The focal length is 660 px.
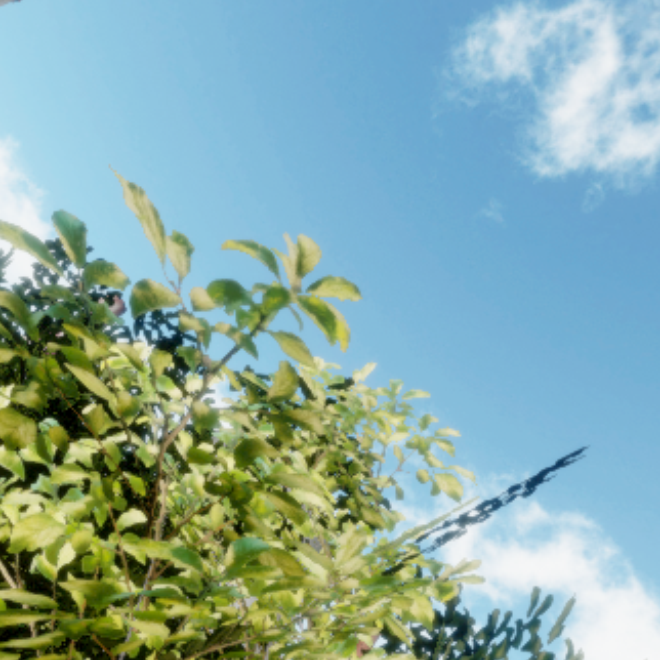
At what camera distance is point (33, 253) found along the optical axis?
5.05ft

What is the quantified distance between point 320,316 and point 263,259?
17cm

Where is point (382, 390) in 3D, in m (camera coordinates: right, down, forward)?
(0.35, 0.46, 4.70)

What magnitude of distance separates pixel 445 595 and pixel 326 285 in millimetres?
955

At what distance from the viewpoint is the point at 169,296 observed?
147 cm

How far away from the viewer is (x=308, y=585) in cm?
152

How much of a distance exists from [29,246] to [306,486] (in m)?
0.90

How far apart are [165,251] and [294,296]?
1.00ft

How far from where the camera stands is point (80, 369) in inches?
66.8

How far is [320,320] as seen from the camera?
137 centimetres

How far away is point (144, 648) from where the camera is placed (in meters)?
2.68

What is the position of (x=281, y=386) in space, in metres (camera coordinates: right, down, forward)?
(-0.12, 0.14, 1.50)

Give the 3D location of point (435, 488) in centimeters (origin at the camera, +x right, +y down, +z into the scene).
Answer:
(66, 105, 425)

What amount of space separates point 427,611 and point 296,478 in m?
3.44

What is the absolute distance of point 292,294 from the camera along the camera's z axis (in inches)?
53.7

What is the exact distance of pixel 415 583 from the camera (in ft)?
5.36

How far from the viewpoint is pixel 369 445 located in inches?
127
